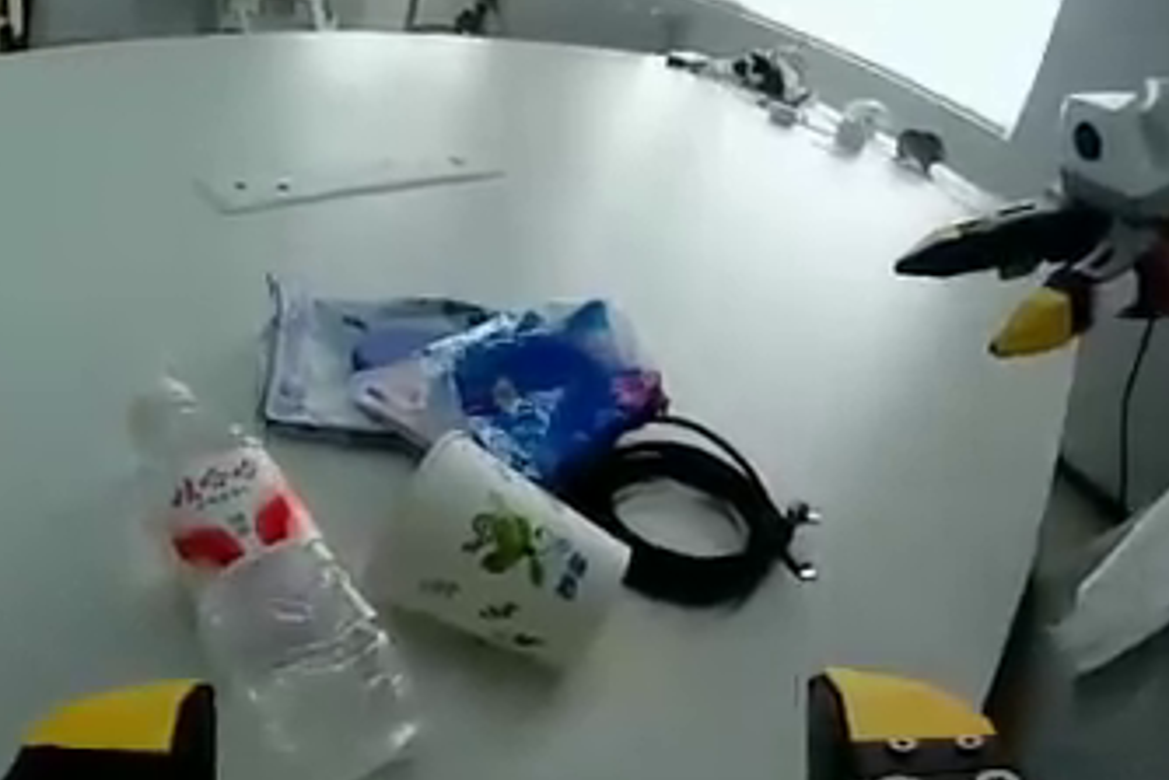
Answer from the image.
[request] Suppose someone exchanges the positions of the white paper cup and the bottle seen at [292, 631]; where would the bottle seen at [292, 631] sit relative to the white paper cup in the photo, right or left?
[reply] right
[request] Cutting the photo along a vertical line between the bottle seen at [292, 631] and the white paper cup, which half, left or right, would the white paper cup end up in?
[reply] right
